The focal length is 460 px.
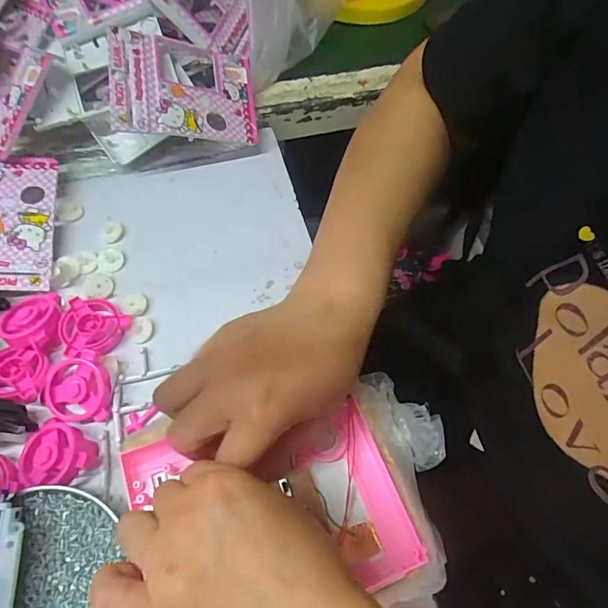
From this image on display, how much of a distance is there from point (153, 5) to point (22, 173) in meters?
0.21

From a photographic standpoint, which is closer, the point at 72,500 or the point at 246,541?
the point at 246,541

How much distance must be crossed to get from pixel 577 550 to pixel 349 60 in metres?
0.58

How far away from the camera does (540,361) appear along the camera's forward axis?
25.4cm

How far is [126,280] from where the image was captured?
0.41 meters

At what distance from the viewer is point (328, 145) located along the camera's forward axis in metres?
0.57

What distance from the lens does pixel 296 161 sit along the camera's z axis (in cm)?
57.5

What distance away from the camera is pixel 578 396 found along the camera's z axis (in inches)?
9.18

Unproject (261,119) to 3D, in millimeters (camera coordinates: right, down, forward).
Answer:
(-48, -207, 515)

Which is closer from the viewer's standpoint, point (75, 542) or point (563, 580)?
point (75, 542)

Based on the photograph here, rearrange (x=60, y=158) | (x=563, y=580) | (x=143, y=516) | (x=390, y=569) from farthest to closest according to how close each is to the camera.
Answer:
(x=60, y=158) > (x=563, y=580) > (x=390, y=569) > (x=143, y=516)

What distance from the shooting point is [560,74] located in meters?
0.24

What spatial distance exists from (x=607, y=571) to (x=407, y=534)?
0.609ft

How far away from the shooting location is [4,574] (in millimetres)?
277

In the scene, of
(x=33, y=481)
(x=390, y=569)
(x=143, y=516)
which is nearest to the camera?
(x=143, y=516)

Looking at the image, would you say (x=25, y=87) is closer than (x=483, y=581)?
No

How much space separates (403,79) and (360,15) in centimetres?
31.4

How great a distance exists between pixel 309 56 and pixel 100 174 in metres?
0.28

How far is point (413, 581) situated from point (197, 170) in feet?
1.36

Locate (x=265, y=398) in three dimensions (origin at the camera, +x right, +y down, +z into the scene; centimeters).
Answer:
(-2.0, 4.9, 23.9)

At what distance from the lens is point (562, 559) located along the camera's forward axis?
1.192 feet

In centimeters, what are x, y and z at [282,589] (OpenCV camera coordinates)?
(-0.9, 12.3, 19.8)

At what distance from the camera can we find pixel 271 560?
20.5 cm
